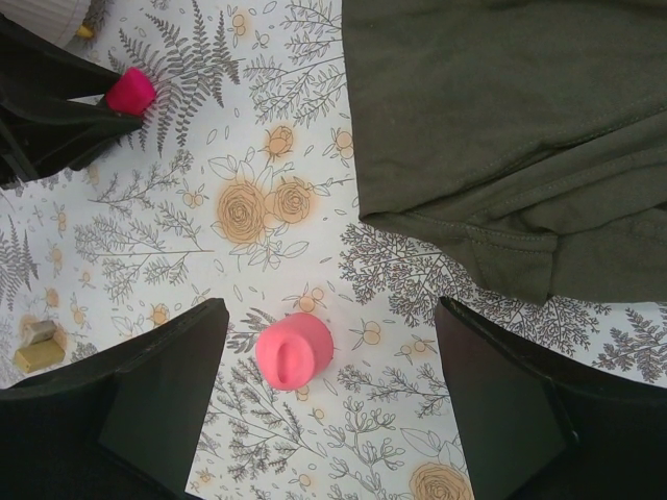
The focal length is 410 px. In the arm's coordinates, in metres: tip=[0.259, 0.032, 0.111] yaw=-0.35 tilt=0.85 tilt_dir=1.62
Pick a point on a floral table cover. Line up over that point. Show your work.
Floral table cover: at (227, 200)
Spot straight below the gripper: (402, 270)
Offset right in the picture: about -0.125 m
Offset up in the picture: about 0.042 m
Picture right, in the arm's axes = (cos(yaw), sin(yaw)) = (cos(-0.35), sin(-0.35)) = (0.939, -0.343)
Picture up, in the arm's axes = (-sin(yaw), cos(yaw)) = (0.343, 0.939)
Move = offset right * picture right + offset up * picture up = -0.125 * (0.939, -0.343) + 0.042 * (0.343, 0.939) = (-0.103, 0.082) m
New position = tip + move = (0.259, 0.032) + (-0.103, 0.082) = (0.156, 0.114) m
Distance to move = sqrt((-0.103)^2 + 0.082^2) = 0.132 m
Already lined up (within 0.02 m)? 0.132 >= 0.02, so no
